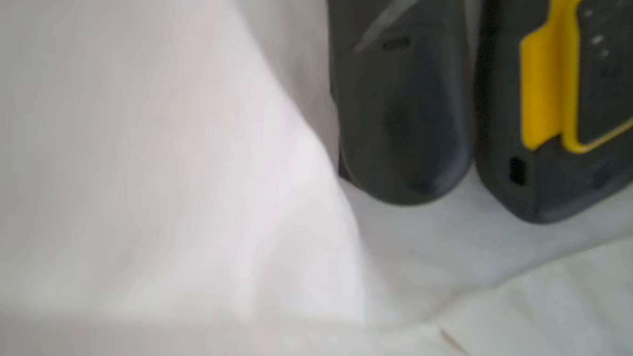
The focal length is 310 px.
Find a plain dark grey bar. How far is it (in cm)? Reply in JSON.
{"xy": [398, 59], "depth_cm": 7.7}
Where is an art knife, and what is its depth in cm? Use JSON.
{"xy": [572, 59], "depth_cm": 7.1}
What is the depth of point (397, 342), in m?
0.086
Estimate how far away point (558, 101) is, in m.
0.073
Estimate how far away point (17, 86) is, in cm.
11.6
